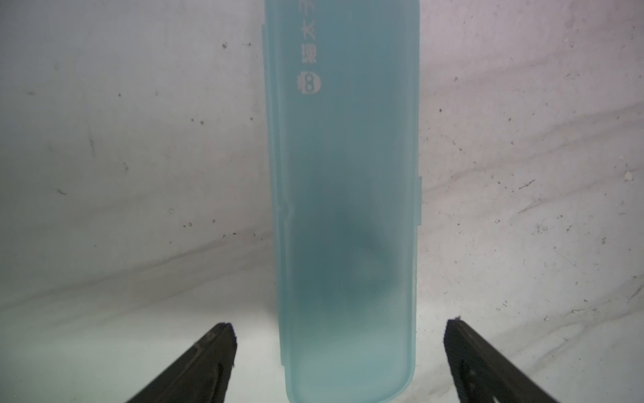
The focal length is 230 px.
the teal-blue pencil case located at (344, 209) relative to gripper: 0.8 centimetres right, 2.8 centimetres up, 4.8 centimetres forward
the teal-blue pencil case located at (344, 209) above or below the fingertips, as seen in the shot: above
